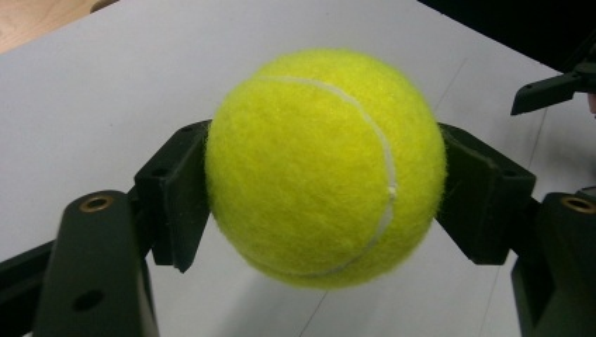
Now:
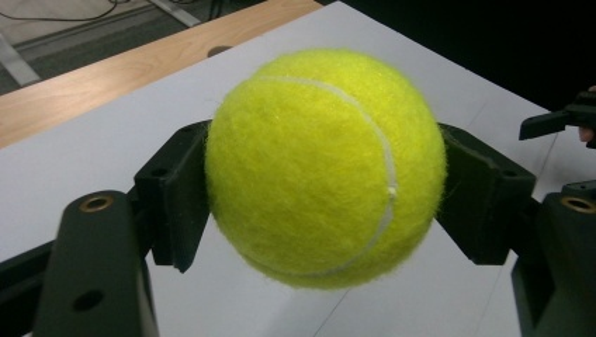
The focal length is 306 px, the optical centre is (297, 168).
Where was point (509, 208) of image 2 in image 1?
on the gripper
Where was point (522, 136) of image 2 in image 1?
[515, 110]
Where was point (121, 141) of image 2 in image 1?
out of view
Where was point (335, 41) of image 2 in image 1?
out of view
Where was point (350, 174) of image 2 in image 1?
moved
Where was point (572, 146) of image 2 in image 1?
[570, 114]
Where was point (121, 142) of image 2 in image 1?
out of view
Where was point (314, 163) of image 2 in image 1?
moved
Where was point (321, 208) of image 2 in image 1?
moved
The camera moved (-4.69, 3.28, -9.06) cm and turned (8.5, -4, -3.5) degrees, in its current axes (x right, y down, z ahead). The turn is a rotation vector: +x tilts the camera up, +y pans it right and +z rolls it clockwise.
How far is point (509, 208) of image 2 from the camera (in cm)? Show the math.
Same point in image 1: it moves with the camera, so can't triangulate
Depth by eye ~ 7.8 cm
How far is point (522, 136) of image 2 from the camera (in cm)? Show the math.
Same point in image 1: (515, 110)
Lens distortion: small
Without the rotation = (515, 110) rotated by (-8.5, 4, 3.5) degrees = (547, 169)
Shift in y = 169 - 136 = 33 px
Pixels from centre = 169 - 168 = 1 px
Depth = (focal length * move down - pixels from centre * move ahead) / shift = (306 * 3.28 - 1 * (-9.06)) / 33 = (1003.68 - (-9.06)) / 33 = 1012.74 / 33 = 30.7 cm
